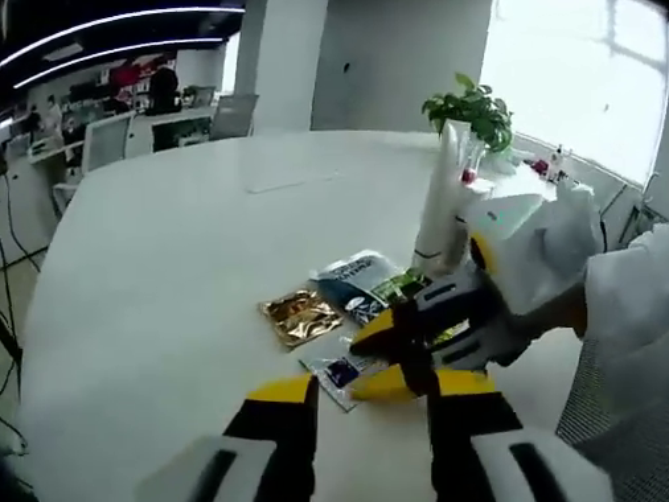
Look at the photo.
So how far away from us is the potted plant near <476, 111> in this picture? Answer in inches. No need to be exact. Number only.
34
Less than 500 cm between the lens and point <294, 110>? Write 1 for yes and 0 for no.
1
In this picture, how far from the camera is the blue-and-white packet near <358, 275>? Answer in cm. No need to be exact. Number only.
32
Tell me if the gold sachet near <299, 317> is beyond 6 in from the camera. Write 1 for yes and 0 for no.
1
